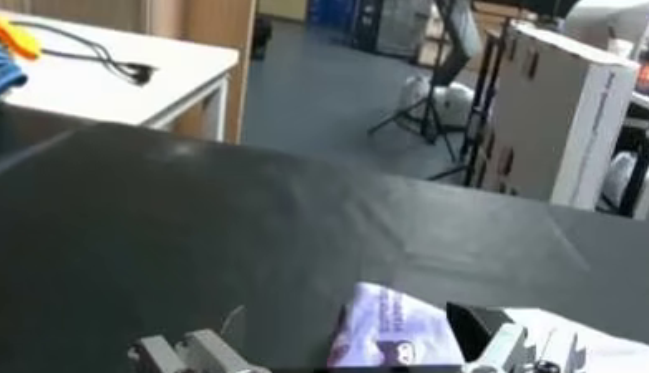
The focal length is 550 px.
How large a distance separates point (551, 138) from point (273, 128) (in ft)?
7.137

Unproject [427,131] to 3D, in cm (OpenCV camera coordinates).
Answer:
(70.1, -37.2, 371.8)

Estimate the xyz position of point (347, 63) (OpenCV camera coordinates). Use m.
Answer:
(0.234, -1.242, 5.531)

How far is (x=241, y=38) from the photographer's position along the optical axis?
203.4cm

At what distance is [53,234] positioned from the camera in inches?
15.99

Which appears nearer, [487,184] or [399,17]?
[487,184]

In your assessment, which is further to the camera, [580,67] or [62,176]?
[580,67]

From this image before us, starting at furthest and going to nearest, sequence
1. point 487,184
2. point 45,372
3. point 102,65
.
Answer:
point 487,184, point 102,65, point 45,372

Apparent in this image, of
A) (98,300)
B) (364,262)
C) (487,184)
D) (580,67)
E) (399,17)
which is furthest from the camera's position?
(399,17)

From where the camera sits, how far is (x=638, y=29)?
2.168 metres

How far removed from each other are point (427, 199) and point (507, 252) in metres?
0.108

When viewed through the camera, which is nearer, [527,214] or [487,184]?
[527,214]

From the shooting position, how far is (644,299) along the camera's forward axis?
0.445m

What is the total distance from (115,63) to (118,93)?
16.3cm

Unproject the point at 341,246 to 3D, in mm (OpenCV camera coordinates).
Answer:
(14, 49, 453)

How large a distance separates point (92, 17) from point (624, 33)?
209.2 cm

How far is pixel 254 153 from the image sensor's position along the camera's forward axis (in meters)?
0.610

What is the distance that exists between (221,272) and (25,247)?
13.9cm

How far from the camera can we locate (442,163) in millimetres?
3197

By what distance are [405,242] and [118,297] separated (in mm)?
239

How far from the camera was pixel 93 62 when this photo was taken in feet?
2.961

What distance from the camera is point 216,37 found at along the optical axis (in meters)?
2.141

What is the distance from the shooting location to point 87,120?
0.637m
